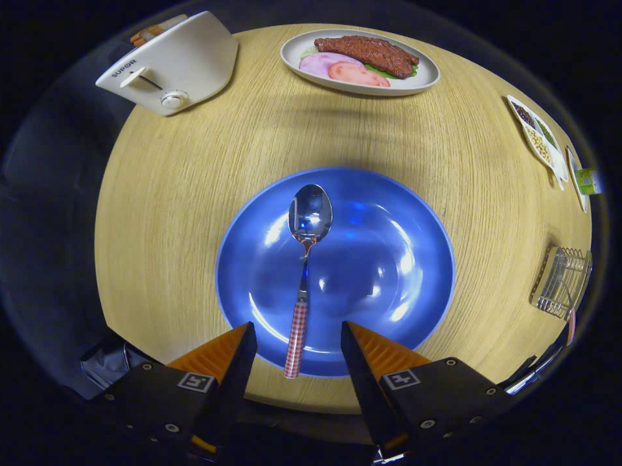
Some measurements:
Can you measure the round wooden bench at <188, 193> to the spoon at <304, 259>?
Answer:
Approximately 6.6 inches
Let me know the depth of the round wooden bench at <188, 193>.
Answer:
Approximately 8.8 inches
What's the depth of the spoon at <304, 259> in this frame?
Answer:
Approximately 7.5 inches
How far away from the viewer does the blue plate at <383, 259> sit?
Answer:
Approximately 7.2 inches
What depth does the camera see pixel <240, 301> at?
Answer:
Approximately 7.8 inches
